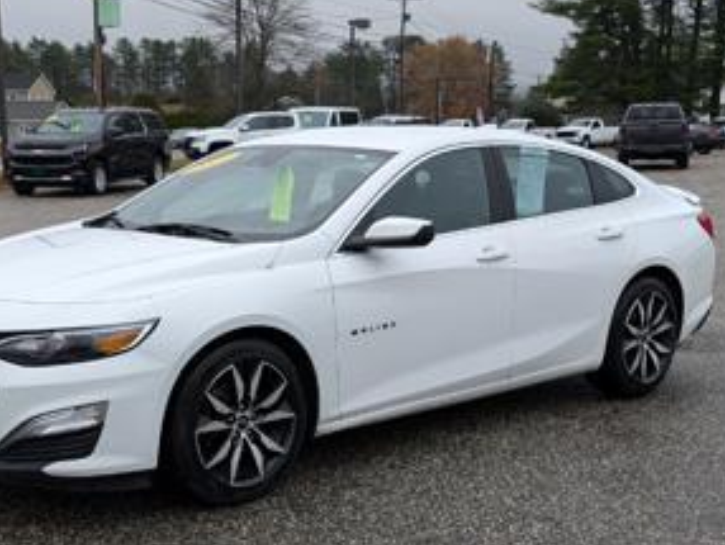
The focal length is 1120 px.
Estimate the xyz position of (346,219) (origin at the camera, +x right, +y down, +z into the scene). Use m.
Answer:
(-0.07, -0.21, 4.49)

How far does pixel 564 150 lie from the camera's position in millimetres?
5660

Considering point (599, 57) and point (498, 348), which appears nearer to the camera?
point (498, 348)

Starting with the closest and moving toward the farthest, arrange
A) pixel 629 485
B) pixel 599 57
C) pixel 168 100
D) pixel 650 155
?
1. pixel 629 485
2. pixel 650 155
3. pixel 599 57
4. pixel 168 100

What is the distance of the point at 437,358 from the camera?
4652mm

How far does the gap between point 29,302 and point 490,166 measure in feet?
7.60

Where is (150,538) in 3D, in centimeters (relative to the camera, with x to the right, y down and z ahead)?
(-71, 89, 369)

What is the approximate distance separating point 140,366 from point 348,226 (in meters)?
1.15

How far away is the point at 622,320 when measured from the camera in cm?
555

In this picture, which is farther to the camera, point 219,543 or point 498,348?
point 498,348

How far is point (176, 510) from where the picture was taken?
3.95 metres

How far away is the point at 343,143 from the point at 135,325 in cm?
181

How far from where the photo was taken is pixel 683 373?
638 centimetres

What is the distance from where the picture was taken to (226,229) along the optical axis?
4.54 metres

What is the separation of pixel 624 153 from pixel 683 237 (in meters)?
26.5

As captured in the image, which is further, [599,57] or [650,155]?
[599,57]

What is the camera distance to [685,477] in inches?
174

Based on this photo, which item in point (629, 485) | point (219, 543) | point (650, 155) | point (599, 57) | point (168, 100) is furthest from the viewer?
point (168, 100)

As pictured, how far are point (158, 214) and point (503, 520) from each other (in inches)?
80.8

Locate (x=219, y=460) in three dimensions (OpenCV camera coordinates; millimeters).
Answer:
(-510, 668, 3942)

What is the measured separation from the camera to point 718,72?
57704 millimetres

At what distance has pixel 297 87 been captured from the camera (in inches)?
2692

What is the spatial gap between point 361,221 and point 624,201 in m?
1.82
